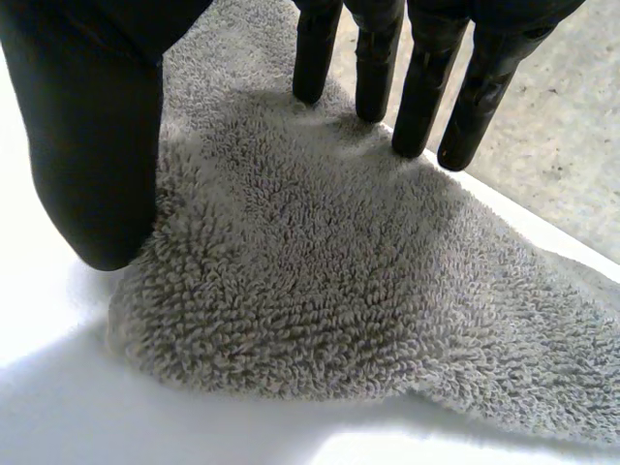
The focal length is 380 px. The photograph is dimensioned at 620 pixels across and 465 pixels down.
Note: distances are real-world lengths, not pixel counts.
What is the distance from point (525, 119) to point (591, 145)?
98 millimetres

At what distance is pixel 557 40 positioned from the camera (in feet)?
1.822

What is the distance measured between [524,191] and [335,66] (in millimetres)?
411

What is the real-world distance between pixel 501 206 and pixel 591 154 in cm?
15.3

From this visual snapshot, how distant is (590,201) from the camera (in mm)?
571

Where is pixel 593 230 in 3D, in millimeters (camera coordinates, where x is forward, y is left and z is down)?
(575, -437, 1)

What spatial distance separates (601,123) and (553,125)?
0.058 meters

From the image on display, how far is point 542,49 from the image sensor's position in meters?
0.567

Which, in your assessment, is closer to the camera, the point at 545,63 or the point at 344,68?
the point at 545,63

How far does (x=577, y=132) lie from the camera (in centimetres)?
56.4

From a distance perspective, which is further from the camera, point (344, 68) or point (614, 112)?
point (344, 68)

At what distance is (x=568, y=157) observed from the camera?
0.575 metres

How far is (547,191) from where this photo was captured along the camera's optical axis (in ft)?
1.959

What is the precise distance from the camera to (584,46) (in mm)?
541

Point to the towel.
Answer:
(310, 281)

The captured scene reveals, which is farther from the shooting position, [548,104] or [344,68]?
[344,68]

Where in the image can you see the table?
(58, 408)

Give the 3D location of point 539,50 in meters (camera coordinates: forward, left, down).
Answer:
(0.570, -0.351, -0.269)

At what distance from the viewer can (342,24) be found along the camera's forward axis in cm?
71.7
